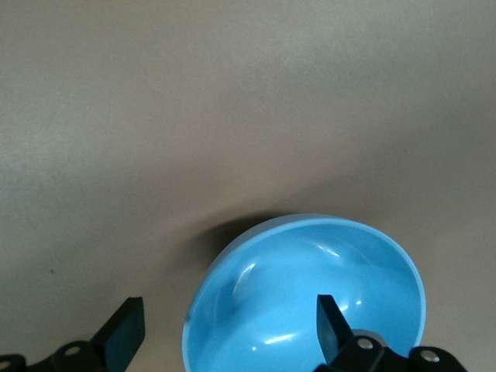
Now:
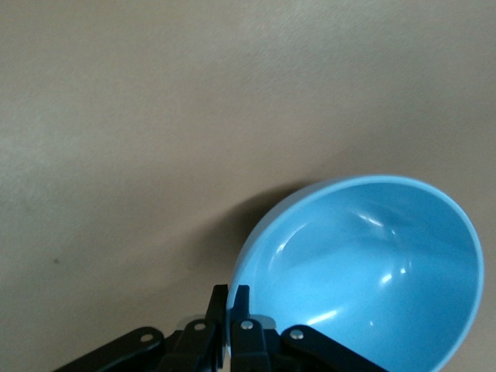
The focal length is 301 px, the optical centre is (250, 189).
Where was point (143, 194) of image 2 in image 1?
[134, 218]
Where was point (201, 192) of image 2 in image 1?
[187, 219]
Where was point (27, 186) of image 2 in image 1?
[31, 204]
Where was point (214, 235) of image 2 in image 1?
[196, 259]
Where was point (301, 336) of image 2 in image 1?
on the gripper
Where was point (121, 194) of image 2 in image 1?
[114, 216]
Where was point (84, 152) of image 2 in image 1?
[84, 177]
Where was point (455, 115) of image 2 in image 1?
[431, 164]
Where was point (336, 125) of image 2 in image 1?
[317, 167]
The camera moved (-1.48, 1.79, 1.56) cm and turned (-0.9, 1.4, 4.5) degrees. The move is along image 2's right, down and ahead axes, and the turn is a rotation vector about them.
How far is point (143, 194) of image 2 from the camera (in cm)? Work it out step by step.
In image 1: (134, 218)
Lens distortion: small
With the camera's turn undone = (134, 218) rotated by (0.9, -1.4, -4.5) degrees = (128, 223)
Disparity in y = 223 − 194 = 29 px
Pixels from centre = 223 − 189 = 34 px
Depth = (focal length × move down − pixels from centre × move ahead) ÷ disparity = (301 × 1.79 − 34 × 1.56) ÷ 29 = (538.79 − 53.04) ÷ 29 = 485.75 ÷ 29 = 16.8 cm
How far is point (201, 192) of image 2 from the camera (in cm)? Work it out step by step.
In image 1: (187, 219)
Lens distortion: small
With the camera's turn undone = (187, 219) rotated by (0.9, -1.4, -4.5) degrees = (182, 220)
Disparity in y = 220 − 192 = 28 px
Pixels from centre = 220 − 189 = 31 px
Depth = (focal length × move down − pixels from centre × move ahead) ÷ disparity = (301 × 1.79 − 31 × 1.56) ÷ 28 = (538.79 − 48.36) ÷ 28 = 490.43 ÷ 28 = 17.5 cm
